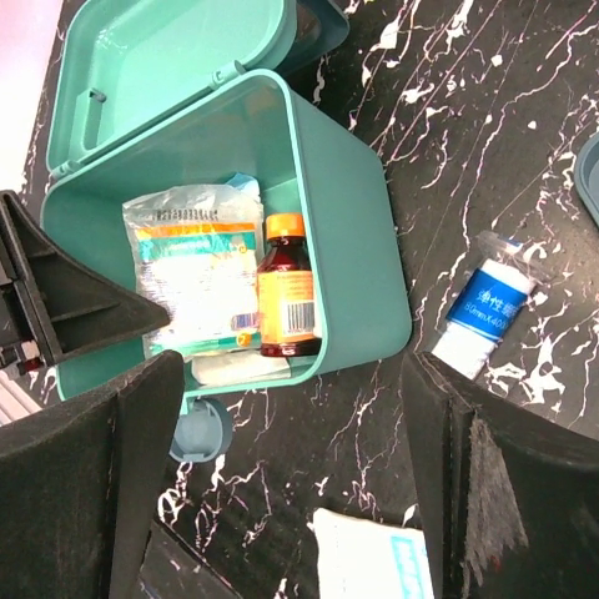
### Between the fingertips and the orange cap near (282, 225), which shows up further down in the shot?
the fingertips

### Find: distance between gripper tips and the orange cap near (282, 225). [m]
0.20

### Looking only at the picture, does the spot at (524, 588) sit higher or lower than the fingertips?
lower

